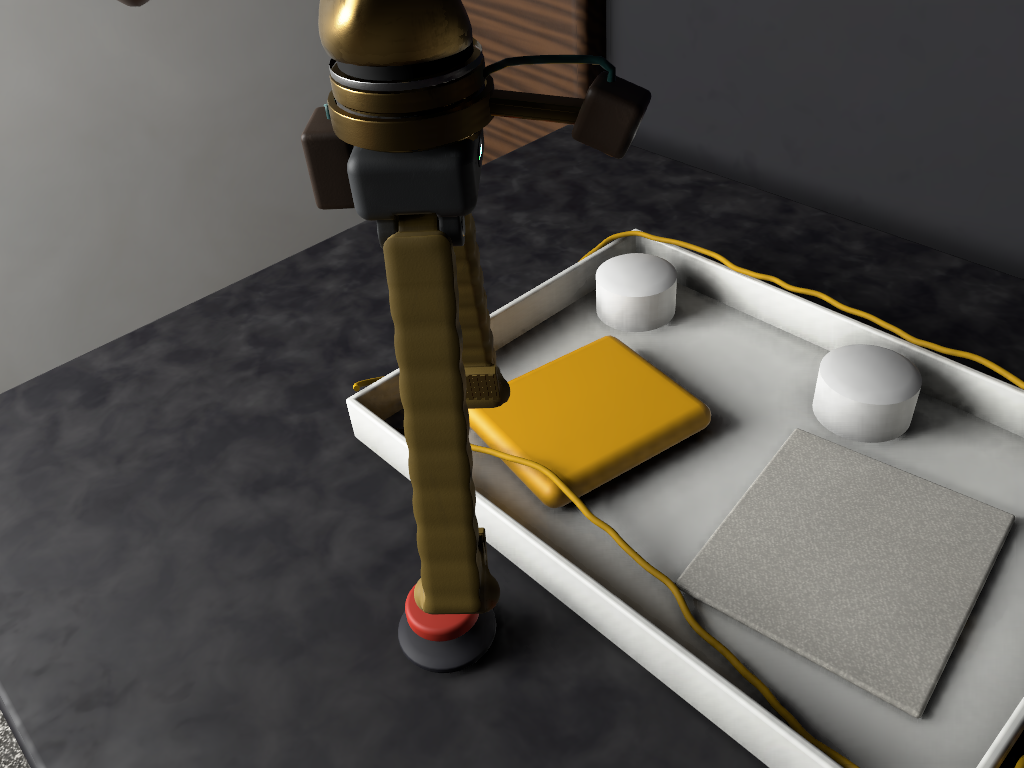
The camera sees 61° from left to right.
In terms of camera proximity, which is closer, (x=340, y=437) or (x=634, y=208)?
(x=340, y=437)

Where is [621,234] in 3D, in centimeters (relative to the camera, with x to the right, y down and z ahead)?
(12.7, -17.3, 101.1)

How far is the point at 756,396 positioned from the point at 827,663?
0.299 m

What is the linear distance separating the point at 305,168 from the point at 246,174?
148 millimetres

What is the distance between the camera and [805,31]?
1147 mm

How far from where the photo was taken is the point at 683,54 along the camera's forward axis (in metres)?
1.307

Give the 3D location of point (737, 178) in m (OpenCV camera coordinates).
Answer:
(0.347, -0.316, 1.345)

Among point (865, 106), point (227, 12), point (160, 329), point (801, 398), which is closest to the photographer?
point (801, 398)

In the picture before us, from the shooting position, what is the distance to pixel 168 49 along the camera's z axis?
1683 millimetres

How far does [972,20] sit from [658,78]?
1.568 ft

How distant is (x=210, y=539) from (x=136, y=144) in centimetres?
122.1

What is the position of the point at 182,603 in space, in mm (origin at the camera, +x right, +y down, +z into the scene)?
(-271, 181, 719)

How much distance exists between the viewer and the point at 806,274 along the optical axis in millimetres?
1022

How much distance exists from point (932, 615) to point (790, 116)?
0.800 m

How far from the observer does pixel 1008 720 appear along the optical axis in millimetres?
542

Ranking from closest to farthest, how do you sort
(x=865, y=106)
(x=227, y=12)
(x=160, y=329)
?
1. (x=160, y=329)
2. (x=865, y=106)
3. (x=227, y=12)

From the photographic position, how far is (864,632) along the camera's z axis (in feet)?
2.092

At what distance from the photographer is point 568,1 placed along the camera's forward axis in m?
1.344

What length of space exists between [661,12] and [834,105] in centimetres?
30.6

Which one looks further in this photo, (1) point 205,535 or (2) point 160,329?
(2) point 160,329

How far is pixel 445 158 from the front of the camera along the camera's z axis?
349mm

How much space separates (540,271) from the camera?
1070 millimetres

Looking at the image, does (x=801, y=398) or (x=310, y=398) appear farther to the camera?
(x=310, y=398)
